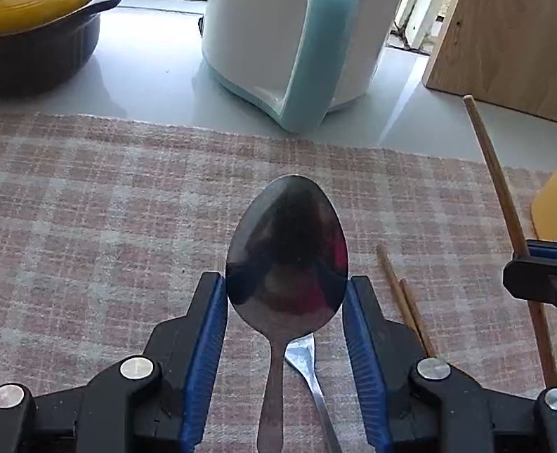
**Question:** Estimate the distance between the camera and the metal spoon at (286, 258). Report lengths in cm. No need to be exact. Say it as you would aloud. If something is missing from the image, reply 'N/A'.
**Answer:** Eleven centimetres.

**Question:** what is distance of the spot at pixel (259, 32) to the camera
Report lengths in cm. No need to be exact. Say it as you would aloud.
**Answer:** Thirty centimetres.

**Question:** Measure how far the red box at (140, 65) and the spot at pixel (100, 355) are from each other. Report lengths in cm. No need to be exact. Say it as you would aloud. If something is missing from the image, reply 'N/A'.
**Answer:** N/A

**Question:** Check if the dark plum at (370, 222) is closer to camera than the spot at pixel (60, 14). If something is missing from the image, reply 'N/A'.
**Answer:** N/A

**Question:** How far does the camera sit from the spot at pixel (173, 429)? Report lengths in cm. No need to be exact. Say it as you would aloud.
**Answer:** Seven centimetres.

